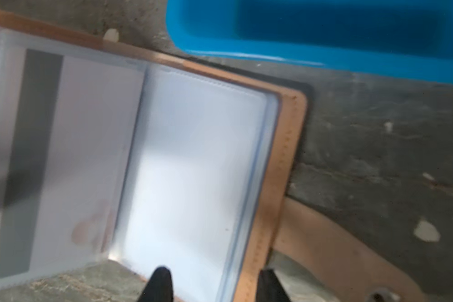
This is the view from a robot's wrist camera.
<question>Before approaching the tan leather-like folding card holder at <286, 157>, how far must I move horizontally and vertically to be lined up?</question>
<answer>Translate 0.027 m to the right and 0.015 m up.</answer>
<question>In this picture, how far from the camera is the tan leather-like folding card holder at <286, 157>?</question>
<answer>I'd say 0.126 m.</answer>
